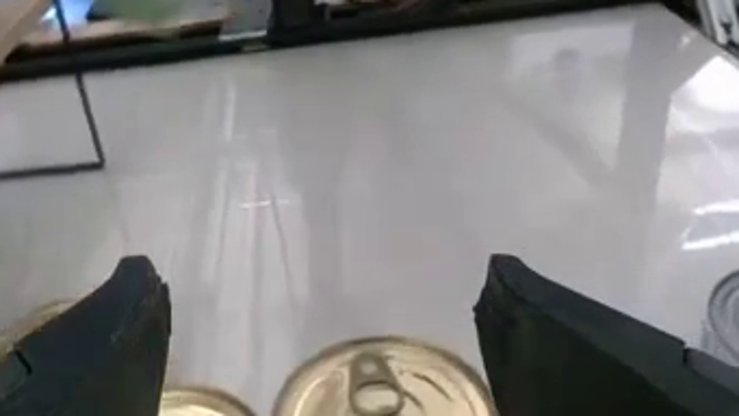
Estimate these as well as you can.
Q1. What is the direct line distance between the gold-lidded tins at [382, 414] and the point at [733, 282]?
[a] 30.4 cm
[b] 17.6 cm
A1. b

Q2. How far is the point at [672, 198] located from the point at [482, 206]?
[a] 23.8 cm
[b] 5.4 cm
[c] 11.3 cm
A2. c

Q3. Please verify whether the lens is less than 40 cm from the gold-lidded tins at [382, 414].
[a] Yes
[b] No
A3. a

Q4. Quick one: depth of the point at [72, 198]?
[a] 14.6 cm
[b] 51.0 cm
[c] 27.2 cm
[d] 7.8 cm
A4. b

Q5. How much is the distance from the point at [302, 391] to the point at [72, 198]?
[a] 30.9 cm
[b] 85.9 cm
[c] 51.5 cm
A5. a

